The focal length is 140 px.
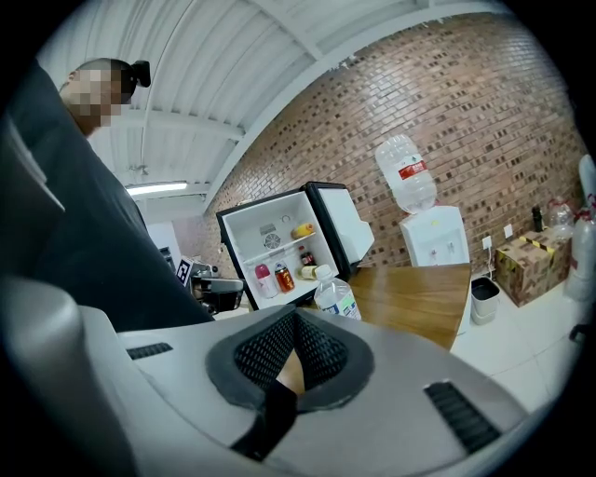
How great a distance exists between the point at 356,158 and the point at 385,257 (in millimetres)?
917

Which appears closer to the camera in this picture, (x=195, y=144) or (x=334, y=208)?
(x=334, y=208)

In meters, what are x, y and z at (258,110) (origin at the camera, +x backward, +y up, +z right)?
(-1.565, 1.771, -0.550)

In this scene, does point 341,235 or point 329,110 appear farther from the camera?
point 329,110

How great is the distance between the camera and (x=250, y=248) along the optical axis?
72.8 cm

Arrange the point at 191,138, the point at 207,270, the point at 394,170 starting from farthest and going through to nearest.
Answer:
the point at 191,138
the point at 394,170
the point at 207,270

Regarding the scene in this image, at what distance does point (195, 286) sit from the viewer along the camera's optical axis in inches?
10.93

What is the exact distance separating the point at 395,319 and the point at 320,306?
218 millimetres

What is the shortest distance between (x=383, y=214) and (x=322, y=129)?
990 millimetres

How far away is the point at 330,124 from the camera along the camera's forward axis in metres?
1.126

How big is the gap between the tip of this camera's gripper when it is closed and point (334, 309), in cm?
18.0

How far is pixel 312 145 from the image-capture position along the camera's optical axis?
1.285 m

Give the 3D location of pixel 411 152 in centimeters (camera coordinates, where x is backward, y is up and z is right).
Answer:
(-56.9, 44.8, 61.4)

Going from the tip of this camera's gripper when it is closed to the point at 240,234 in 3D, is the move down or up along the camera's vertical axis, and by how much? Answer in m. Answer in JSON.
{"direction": "up", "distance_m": 0.059}

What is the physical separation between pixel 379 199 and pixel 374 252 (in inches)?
18.79

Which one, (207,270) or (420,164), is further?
(420,164)

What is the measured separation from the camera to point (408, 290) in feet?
1.162

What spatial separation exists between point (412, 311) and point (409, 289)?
0.334 ft

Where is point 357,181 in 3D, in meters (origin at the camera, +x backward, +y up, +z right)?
(-1.142, 0.479, 0.528)

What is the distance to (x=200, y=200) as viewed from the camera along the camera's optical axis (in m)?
3.018

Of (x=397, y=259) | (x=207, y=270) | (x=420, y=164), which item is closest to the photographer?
(x=207, y=270)

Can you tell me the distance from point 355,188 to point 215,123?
6.648 feet

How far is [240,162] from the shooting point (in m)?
1.968

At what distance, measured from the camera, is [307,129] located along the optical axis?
1261mm

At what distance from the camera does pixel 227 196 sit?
2.364 meters

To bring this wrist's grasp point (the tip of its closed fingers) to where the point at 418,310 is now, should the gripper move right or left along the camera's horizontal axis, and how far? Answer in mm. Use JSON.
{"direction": "right", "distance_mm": 313}

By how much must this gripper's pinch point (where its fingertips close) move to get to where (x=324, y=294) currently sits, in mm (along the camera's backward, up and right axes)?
(-151, -62, 60)
